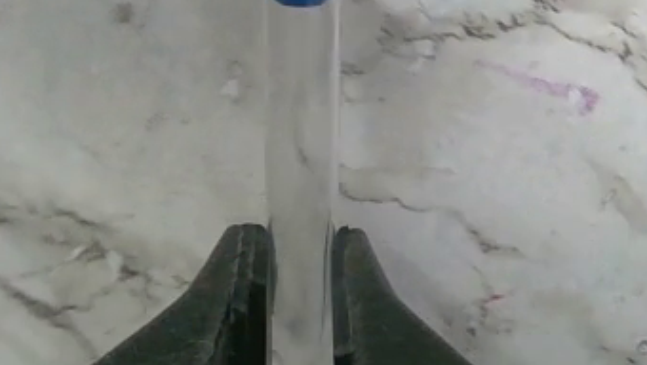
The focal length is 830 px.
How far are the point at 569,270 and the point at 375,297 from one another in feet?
0.271

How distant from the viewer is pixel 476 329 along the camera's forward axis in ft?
0.590

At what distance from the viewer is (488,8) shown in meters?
0.174

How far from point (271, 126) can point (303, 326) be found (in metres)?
0.045

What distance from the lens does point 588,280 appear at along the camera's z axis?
0.175 metres

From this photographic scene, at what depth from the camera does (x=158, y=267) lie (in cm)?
19.2

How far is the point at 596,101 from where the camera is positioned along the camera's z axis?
0.172m

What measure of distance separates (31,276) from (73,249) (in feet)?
0.042

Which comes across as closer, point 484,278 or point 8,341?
point 484,278

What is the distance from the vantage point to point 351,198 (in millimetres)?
183

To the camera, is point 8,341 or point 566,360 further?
point 8,341

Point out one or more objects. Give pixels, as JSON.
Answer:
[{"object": "blue-capped clear plastic tube", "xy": [299, 44]}]

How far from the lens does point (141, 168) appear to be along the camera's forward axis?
191mm

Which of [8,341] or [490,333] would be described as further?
[8,341]

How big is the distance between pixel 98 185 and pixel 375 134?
0.066 meters

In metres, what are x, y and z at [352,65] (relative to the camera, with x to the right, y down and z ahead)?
(0.006, -0.026, 0.180)

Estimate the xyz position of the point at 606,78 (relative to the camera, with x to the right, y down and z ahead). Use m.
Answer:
(0.059, -0.022, 0.171)

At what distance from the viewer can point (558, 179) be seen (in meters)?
0.175
